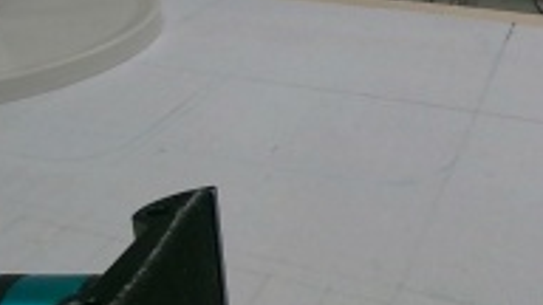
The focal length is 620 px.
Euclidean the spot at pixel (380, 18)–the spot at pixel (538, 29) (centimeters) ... 10
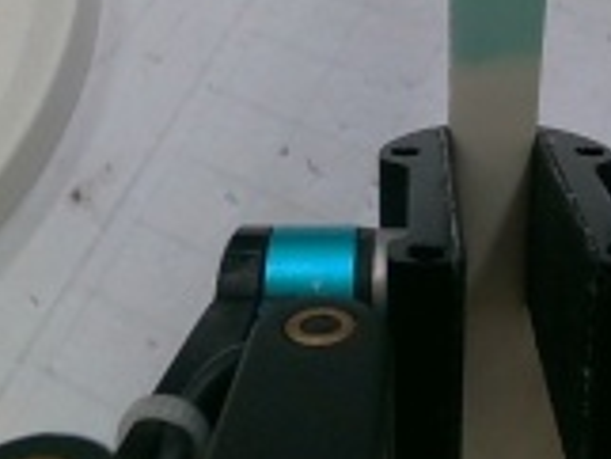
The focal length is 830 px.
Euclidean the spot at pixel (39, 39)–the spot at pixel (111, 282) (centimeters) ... 7
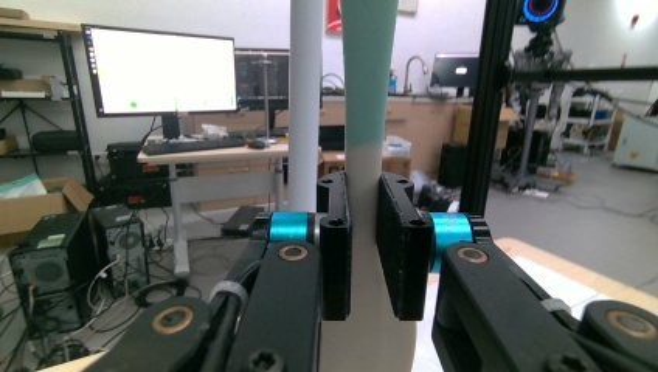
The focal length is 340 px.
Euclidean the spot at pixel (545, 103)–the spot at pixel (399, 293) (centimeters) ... 436
